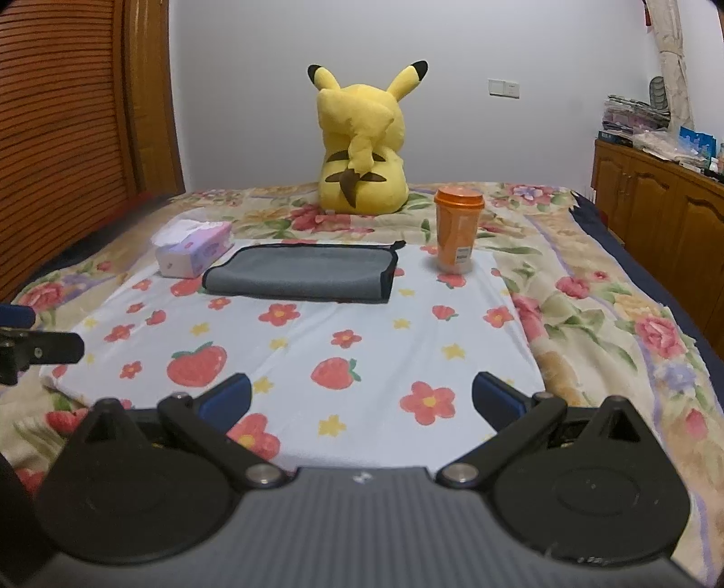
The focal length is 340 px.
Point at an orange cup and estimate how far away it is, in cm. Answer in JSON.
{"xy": [461, 205], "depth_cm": 47.8}
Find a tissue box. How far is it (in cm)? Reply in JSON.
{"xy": [192, 256], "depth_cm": 53.1}
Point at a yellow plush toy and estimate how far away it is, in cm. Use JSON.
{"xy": [360, 119], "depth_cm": 71.8}
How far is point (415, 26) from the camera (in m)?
1.313
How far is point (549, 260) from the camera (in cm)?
62.3
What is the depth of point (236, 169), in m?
1.859
